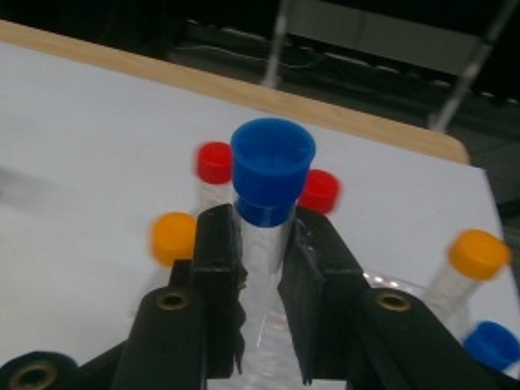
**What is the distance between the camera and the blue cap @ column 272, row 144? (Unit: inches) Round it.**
3

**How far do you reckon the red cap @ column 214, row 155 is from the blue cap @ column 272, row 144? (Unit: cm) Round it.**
11

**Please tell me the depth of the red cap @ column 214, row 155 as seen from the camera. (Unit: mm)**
179

